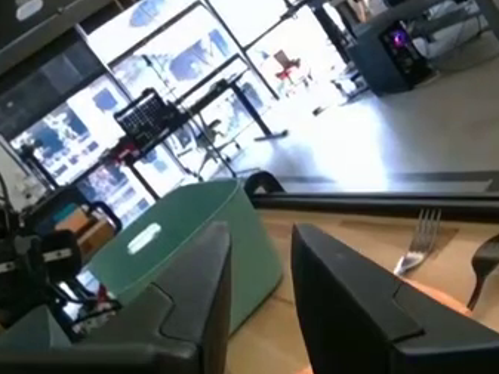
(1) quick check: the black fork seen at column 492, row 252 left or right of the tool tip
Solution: right
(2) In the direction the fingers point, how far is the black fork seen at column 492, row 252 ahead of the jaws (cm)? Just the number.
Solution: 21.7
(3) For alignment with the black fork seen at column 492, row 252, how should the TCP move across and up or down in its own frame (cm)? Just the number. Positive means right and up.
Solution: [18.6, -12.8]
